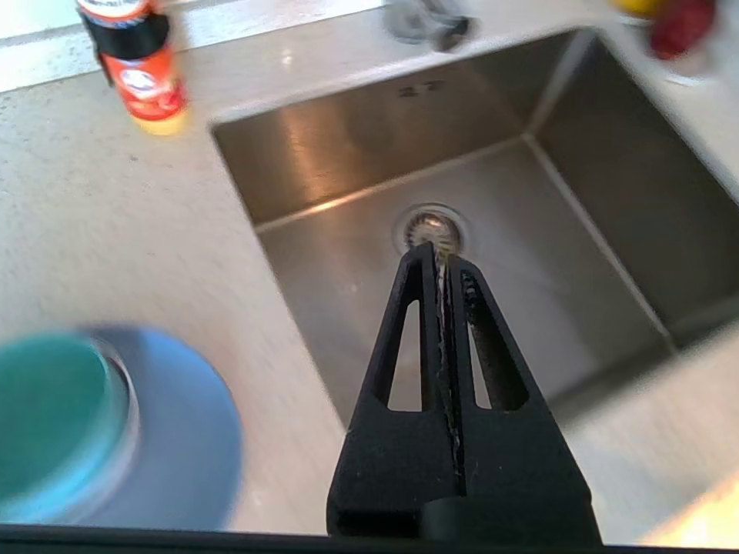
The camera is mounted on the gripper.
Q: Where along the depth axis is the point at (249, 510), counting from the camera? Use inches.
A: About 13.9in
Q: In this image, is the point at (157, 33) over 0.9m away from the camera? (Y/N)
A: N
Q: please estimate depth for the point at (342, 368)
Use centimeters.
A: About 62.1cm
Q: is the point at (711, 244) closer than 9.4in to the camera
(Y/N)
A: N
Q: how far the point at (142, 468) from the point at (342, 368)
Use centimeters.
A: About 29.7cm
